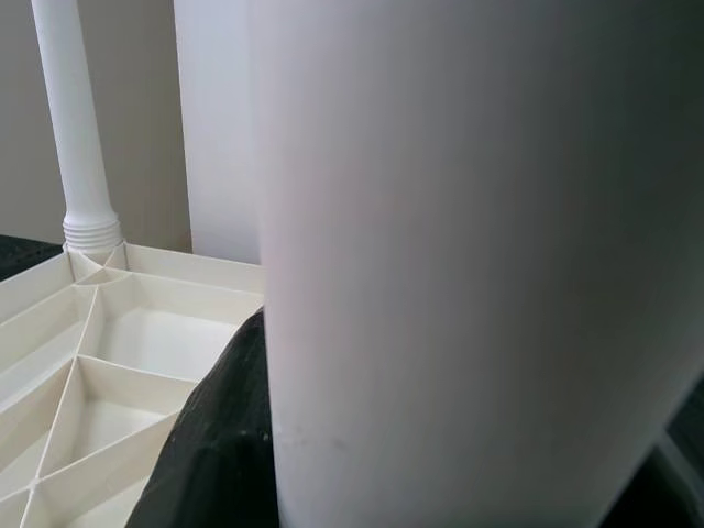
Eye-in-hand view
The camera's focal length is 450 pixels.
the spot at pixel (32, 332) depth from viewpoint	13.0 inches
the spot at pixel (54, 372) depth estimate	11.0 inches
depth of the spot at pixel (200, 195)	17.1 inches
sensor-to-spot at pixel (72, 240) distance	15.9 inches
